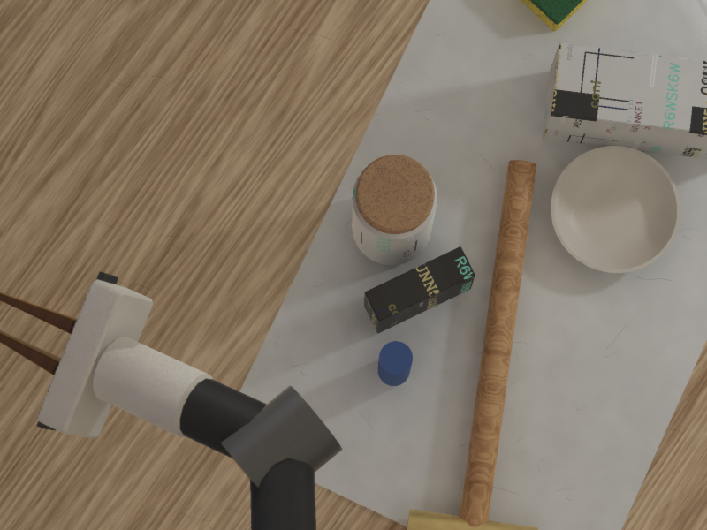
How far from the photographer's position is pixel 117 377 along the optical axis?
155.3 centimetres

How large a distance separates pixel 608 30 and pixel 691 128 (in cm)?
15.6

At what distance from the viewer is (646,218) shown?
1952 mm

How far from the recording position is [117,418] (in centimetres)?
192.6

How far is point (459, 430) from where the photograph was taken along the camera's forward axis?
1.923 meters

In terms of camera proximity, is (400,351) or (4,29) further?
(4,29)

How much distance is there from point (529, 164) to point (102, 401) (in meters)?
0.516

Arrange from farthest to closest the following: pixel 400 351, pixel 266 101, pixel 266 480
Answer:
1. pixel 266 101
2. pixel 400 351
3. pixel 266 480

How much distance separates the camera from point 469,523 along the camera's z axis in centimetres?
188.4

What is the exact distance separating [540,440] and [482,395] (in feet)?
0.220

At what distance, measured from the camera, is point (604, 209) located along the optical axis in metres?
1.953

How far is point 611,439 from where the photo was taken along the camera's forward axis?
1.922 meters

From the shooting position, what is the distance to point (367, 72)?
6.497 feet

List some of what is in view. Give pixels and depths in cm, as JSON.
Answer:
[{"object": "bowl", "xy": [615, 209], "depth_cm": 195.3}, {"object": "jar", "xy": [393, 209], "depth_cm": 180.5}]

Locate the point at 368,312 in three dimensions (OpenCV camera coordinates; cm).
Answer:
(1.3, 4.1, 193.0)

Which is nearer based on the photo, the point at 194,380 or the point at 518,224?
the point at 194,380

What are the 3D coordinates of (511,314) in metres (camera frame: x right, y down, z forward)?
(0.136, 0.042, 1.917)

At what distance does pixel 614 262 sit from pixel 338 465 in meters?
0.297
